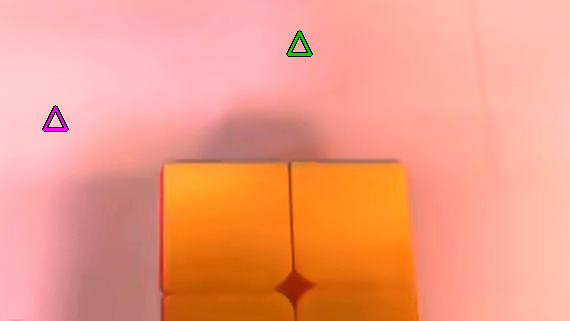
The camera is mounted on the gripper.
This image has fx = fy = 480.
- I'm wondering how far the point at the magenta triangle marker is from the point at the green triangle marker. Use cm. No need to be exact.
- 13 cm
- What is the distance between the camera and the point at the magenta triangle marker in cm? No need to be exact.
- 23 cm
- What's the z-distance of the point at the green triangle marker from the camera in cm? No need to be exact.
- 27 cm
